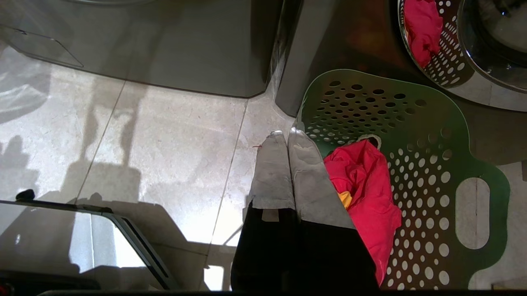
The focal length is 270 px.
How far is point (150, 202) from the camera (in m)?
0.64
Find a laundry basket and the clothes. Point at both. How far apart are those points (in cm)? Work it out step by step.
Laundry basket: at (412, 123), depth: about 50.9 cm
Clothes: at (366, 193), depth: about 49.2 cm
Difference across the image: about 16.5 cm
Depth difference = 50.9 - 49.2 = 1.7 cm
Straight-line distance = sqrt(difference across the image^2 + depth difference^2) = sqrt(16.5^2 + 1.7^2) = 16.6 cm
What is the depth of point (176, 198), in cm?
64.7
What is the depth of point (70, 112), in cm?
68.1
